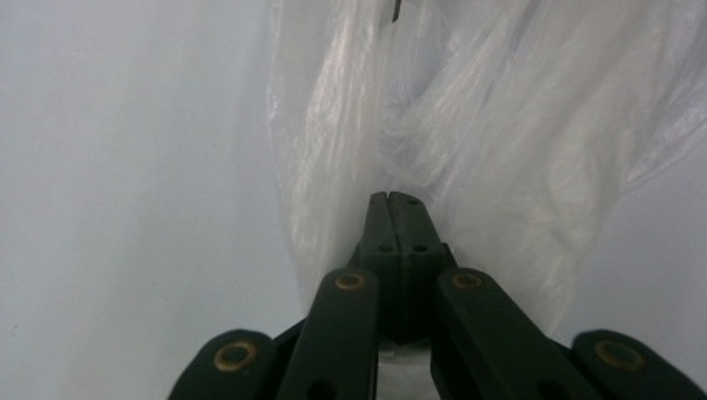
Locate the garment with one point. No garment visible.
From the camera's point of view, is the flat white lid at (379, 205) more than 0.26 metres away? Not in view.
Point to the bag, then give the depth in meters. (466, 125), 0.107 metres
